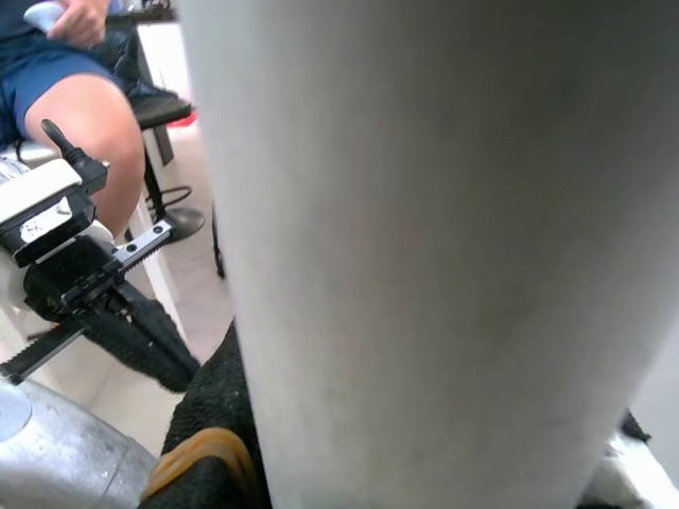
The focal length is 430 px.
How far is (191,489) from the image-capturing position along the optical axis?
2.29 inches

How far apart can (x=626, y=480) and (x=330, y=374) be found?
0.143 feet

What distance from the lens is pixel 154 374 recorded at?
0.245 meters

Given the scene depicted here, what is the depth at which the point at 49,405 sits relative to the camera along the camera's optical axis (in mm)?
283

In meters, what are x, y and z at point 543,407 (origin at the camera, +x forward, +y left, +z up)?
(0.055, -0.026, -0.021)

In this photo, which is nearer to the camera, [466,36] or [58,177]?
[466,36]

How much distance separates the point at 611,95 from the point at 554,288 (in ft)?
0.068

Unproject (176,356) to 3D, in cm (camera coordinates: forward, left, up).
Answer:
(24.9, 9.3, -6.3)

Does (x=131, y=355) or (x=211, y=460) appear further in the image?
(x=131, y=355)

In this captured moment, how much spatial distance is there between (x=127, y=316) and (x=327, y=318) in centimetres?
22.2

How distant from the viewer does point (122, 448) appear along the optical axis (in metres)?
0.311

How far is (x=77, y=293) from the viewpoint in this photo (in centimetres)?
22.0

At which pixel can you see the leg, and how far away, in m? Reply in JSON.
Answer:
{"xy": [446, 243], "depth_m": 0.048}

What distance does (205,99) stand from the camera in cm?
5.3

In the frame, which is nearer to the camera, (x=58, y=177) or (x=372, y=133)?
(x=372, y=133)

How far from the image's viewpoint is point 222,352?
0.073 metres

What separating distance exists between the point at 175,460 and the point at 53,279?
0.198m

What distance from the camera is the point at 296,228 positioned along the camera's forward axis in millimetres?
51
